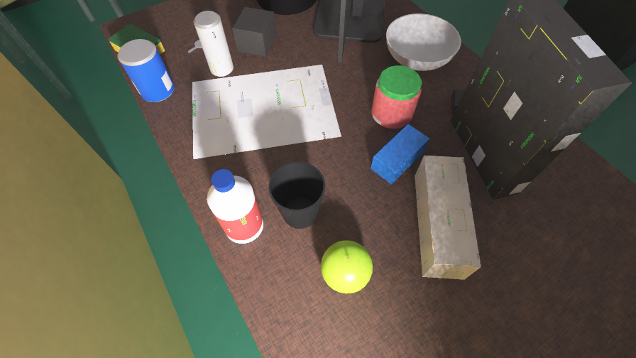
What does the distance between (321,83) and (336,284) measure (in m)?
0.460

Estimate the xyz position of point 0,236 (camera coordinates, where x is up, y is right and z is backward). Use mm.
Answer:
(-79, -433, -493)

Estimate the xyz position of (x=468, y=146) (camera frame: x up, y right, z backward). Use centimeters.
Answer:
(6.3, 29.3, -70.6)

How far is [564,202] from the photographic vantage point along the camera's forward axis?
2.161 ft

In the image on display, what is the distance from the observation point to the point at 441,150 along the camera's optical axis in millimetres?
716

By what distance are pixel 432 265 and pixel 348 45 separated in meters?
0.569

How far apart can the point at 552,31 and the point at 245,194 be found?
18.35 inches

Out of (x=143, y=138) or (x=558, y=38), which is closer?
(x=558, y=38)

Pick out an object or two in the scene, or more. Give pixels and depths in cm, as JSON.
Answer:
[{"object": "can", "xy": [214, 42], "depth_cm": 73.8}, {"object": "box", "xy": [532, 94], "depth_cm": 51.2}, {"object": "jar", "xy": [396, 96], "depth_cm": 66.4}]

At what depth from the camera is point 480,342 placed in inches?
21.38

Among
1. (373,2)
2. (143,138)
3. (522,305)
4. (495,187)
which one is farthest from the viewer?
(143,138)

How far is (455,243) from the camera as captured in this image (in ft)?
1.788

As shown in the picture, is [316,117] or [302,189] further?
[316,117]

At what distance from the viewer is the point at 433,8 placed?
1886 millimetres

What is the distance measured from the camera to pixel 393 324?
0.556 m

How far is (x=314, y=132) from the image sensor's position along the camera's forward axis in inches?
29.15

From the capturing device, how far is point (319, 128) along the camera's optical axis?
745 mm

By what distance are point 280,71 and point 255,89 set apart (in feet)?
0.247
